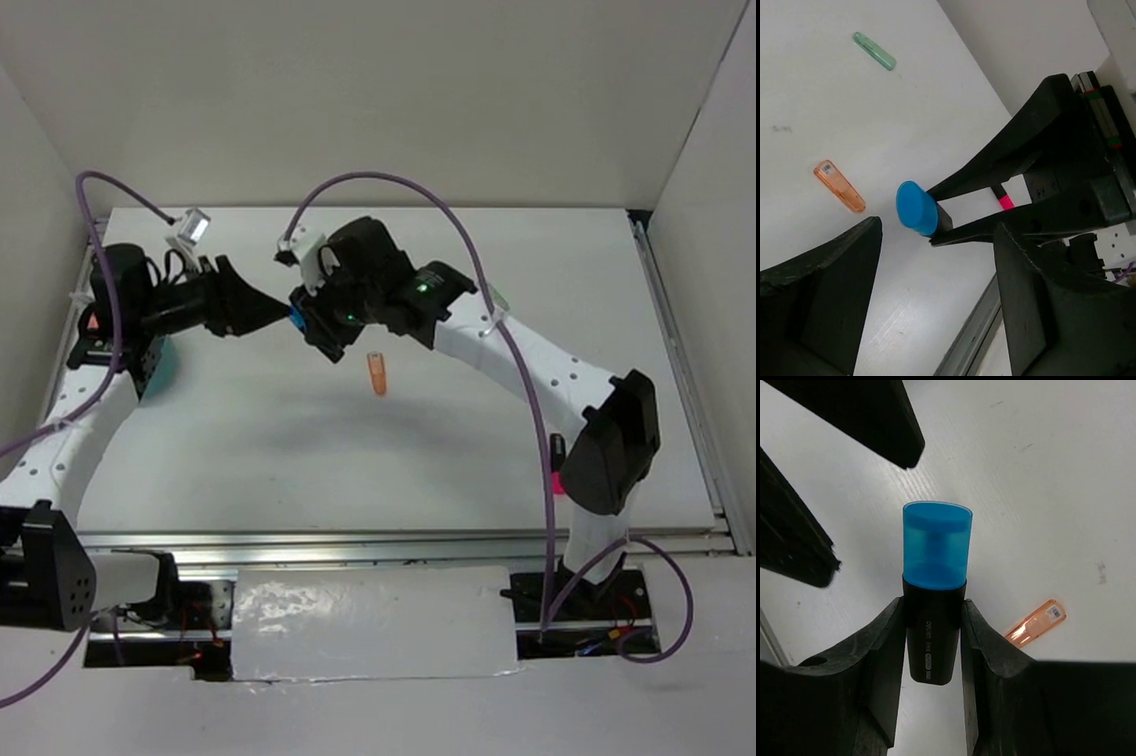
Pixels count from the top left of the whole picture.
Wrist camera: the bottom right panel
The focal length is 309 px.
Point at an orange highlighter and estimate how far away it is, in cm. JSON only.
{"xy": [1035, 623], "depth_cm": 35.4}
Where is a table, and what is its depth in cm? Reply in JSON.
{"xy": [1095, 474], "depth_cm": 36.6}
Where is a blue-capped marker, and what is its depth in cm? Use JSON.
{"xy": [936, 546], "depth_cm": 11.4}
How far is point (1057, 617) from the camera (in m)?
0.353
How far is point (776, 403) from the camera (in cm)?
37.9
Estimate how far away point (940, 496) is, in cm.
37.1
